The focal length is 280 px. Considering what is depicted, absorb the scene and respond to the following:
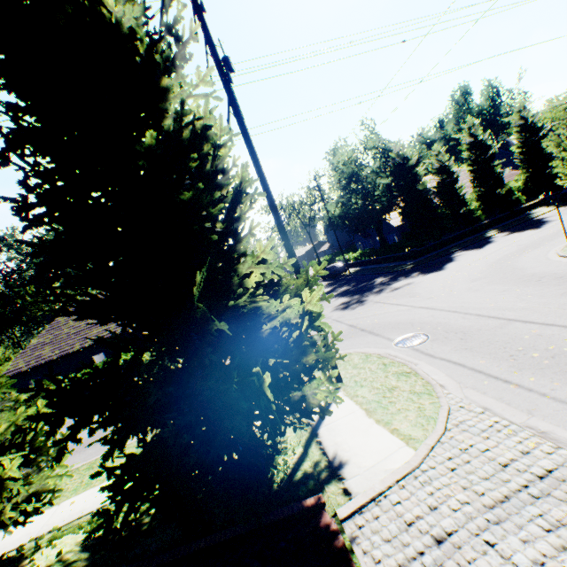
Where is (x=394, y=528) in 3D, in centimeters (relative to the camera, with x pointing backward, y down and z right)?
(-392, 339, 154)

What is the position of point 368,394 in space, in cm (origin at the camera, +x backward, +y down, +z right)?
(-723, 284, 216)

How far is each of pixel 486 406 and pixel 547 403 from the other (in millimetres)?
912

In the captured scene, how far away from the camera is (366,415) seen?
643cm

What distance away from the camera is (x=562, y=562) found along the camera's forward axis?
2943 mm

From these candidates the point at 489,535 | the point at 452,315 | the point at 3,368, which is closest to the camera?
the point at 489,535

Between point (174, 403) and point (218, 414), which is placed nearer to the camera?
point (218, 414)

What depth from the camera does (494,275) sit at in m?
13.0

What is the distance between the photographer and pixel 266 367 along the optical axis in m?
4.43

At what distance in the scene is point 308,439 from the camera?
6367mm

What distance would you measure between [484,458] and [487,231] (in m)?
26.9

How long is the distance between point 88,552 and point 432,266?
70.4ft

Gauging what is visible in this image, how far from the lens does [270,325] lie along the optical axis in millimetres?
4750

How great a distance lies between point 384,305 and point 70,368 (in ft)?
82.0

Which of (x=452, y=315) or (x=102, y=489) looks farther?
(x=452, y=315)

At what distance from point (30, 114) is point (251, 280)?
4.49 metres

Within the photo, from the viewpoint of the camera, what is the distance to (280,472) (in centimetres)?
564

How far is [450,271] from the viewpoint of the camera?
16.7 m

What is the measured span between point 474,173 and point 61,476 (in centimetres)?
3619

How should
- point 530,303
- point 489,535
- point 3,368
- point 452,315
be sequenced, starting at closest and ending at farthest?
point 489,535
point 3,368
point 530,303
point 452,315

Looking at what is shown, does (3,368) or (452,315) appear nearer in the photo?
(3,368)

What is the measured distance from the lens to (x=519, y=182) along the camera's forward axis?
91.2 ft

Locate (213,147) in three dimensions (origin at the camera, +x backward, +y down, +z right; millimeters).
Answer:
(-5004, -2400, -1228)
